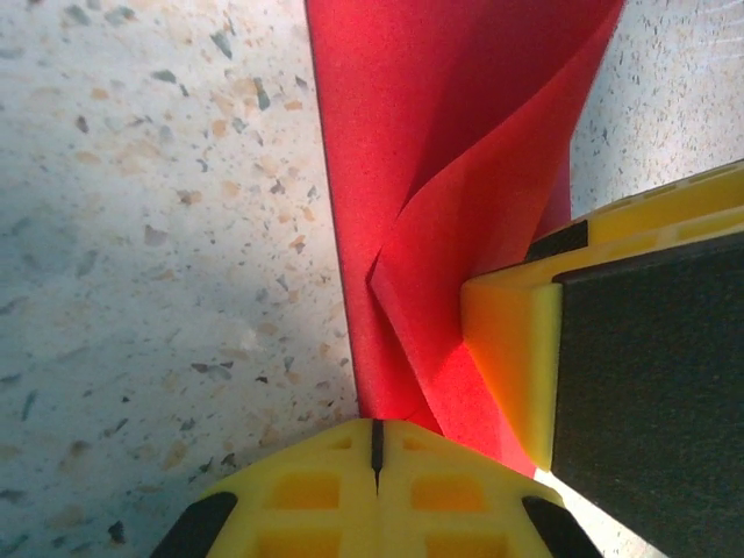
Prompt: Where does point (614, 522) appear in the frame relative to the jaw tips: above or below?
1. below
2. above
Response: 1.

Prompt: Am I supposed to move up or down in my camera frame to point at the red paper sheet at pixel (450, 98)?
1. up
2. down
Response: 1.

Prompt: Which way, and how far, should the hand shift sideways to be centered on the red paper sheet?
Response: right 1.5 cm

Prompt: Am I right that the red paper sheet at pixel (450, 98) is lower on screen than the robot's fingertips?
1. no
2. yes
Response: 1.

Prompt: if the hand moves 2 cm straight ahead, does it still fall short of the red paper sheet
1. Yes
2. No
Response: 1.

